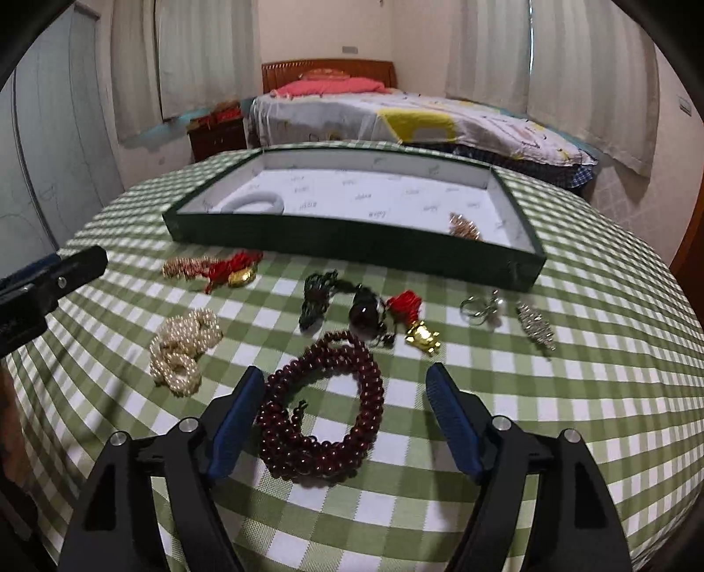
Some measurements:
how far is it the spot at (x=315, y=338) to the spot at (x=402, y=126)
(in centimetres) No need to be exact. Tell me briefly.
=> It comes to 59 cm.
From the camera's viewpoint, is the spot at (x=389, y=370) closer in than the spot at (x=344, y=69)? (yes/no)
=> Yes.
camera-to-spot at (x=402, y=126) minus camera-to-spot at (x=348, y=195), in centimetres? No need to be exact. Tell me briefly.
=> The spot at (x=402, y=126) is 24 cm farther back.
